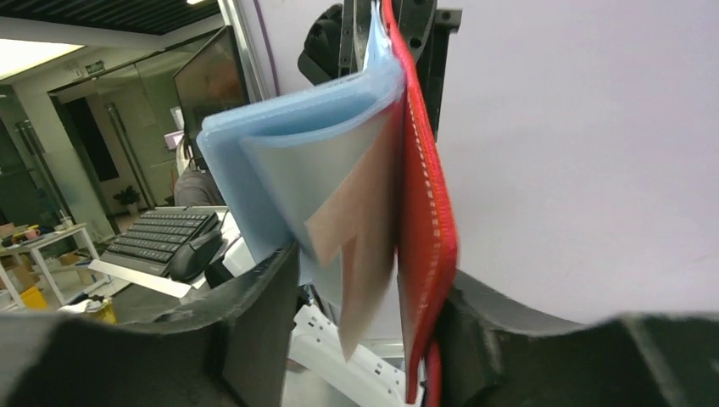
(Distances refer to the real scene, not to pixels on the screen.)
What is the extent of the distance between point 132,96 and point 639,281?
542.7 cm

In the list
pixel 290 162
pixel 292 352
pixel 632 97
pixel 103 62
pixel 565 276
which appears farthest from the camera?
pixel 103 62

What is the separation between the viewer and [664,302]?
0.644 m

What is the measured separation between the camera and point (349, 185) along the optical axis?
0.123 m

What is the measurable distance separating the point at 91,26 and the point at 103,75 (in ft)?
3.011

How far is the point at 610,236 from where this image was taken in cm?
63.4

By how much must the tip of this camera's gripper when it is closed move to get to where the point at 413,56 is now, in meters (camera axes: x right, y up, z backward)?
(0.034, 0.103, -0.063)

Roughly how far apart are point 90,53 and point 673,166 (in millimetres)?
5728

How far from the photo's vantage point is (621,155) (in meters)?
0.587

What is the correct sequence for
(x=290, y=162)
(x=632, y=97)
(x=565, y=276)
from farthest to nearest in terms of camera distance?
1. (x=565, y=276)
2. (x=632, y=97)
3. (x=290, y=162)

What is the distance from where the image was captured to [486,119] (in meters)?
0.624

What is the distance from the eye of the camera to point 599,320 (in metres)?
0.686

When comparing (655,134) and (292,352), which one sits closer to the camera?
(292,352)

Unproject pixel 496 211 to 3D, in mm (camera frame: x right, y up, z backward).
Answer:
(255, -13, -673)

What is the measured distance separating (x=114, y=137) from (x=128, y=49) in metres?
1.136

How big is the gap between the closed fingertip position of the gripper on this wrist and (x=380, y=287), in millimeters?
26

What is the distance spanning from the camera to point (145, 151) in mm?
4821

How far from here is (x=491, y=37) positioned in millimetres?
580

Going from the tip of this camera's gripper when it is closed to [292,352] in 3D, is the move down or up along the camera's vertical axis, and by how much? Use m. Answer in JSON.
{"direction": "down", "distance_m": 0.169}

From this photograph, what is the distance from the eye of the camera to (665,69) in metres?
0.534

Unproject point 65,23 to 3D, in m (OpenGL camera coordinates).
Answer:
(-2.870, 1.784, -3.574)

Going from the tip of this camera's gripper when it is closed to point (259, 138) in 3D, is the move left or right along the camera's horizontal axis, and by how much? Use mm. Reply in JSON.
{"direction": "left", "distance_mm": 30}

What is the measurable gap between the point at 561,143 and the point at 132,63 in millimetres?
5272

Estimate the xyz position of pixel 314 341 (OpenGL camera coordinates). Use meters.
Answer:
(-0.053, -0.171, -0.457)

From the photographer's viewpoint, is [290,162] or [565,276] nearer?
[290,162]

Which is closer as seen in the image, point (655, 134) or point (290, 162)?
point (290, 162)

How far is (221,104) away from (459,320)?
0.637 metres
